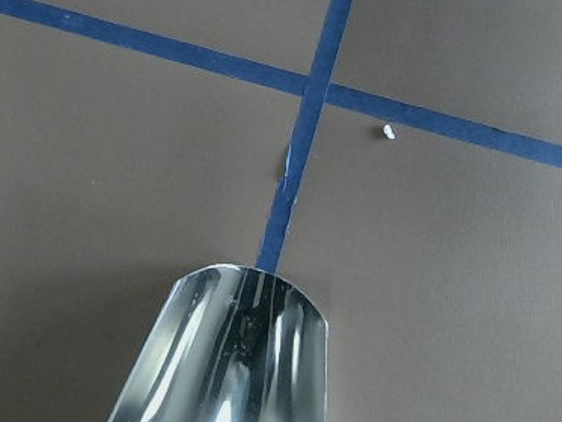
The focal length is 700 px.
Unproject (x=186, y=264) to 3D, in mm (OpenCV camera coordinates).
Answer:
(-44, 25, 323)

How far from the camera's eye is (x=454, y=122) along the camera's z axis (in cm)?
32.9

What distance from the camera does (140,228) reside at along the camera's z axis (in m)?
0.32

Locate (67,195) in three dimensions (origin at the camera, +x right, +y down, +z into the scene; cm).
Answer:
(-10.0, -0.7, 32.1)

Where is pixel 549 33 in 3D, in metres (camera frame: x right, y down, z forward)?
(0.125, -0.083, 0.332)

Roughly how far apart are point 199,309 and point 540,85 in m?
0.19

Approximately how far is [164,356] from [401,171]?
0.14 m

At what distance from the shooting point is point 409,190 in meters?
0.33

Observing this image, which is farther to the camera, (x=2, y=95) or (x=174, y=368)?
(x=2, y=95)

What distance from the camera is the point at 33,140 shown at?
0.32 m

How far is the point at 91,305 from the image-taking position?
320mm

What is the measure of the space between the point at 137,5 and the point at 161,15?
12mm

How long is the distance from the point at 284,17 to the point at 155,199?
0.10 m

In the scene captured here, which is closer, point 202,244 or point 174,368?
point 174,368

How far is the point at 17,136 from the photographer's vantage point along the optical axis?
0.32 m

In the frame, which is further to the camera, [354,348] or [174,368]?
[354,348]

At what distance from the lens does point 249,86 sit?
32.6 centimetres

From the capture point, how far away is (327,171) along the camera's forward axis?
1.070 feet

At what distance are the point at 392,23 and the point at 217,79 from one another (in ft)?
0.28

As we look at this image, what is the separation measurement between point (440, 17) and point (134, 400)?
22.2 cm

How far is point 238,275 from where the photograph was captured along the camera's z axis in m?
0.32
